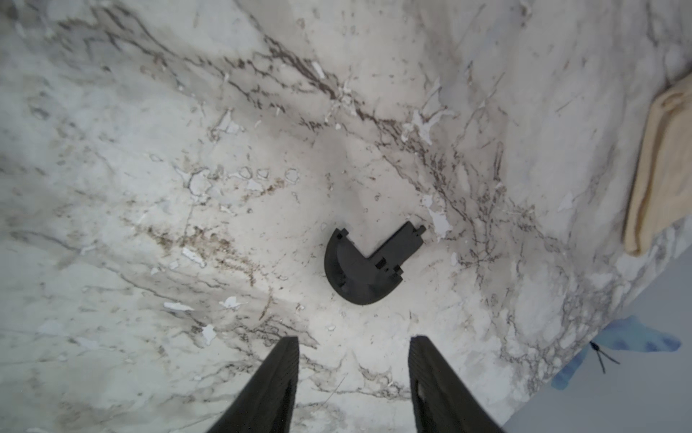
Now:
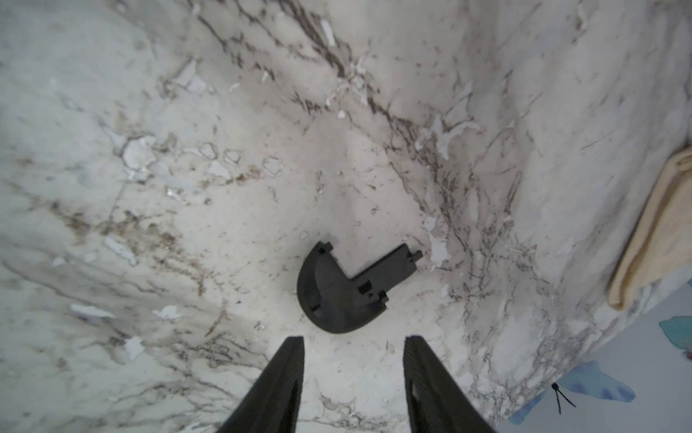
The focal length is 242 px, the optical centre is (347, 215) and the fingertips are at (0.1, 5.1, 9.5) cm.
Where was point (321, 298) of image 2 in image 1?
[346, 277]
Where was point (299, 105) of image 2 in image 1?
[305, 126]
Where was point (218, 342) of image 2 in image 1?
[269, 324]
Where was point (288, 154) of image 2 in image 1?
[302, 165]
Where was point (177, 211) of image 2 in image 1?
[229, 222]
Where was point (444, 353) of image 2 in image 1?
[466, 318]
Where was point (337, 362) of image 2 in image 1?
[368, 334]
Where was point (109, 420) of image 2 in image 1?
[196, 396]
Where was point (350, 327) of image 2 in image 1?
[375, 300]
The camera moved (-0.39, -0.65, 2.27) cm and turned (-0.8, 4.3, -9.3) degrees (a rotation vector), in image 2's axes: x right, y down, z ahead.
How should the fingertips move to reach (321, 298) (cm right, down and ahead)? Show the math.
Match in image 1: (346, 277)
Lens distortion: small
With the camera's turn undone = (346, 277) rotated by (0.8, -4.3, 9.3) degrees = (318, 271)
Shift in y = 271 - 298 = -27 px
Pixels from centre = 271 - 215 = 56 px
Depth = (focal length · move down - pixels from centre · move ahead) / shift = (242 · (-0.65) - 56 · 2.27) / (-27) = (-157.3 - 127.12) / (-27) = -284.42 / (-27) = 10.5 cm
Right of the camera ≈ -1.1 cm
Down from the camera ≈ 3.4 cm
Offset = (right, down, depth) - fingertips = (-1.1, 3.4, 10.5) - (0.1, 5.1, 9.5) = (-1.2, -1.7, 1.0) cm
Between the fingers? no
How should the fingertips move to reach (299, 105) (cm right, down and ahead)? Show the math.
Match in image 1: (305, 126)
Lens distortion: small
With the camera's turn undone = (305, 126) rotated by (0.8, -4.3, 9.3) degrees = (301, 114)
Shift in y = 114 - 105 = 9 px, too small to triangulate
Depth ≈ 7.5 cm
Right of the camera ≈ -1.5 cm
Down from the camera ≈ -3.2 cm
Offset = (right, down, depth) - fingertips = (-1.5, -3.2, 7.5) - (0.1, 5.1, 9.5) = (-1.6, -8.3, -2.0) cm
Between the fingers? no
